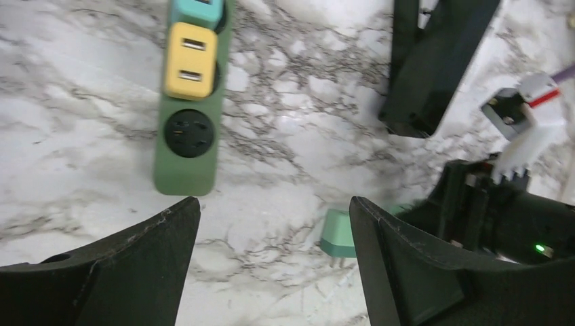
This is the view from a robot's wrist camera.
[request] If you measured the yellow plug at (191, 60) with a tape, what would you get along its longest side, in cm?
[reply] Estimated 4.3cm.
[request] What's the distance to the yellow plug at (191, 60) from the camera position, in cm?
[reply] 17.0cm or so.
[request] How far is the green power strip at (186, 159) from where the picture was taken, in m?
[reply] The green power strip at (186, 159) sits about 0.223m away.
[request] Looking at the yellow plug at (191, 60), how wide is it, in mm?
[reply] I'd estimate 28mm.
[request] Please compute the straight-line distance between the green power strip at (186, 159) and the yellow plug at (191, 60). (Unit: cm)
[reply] 8.0cm
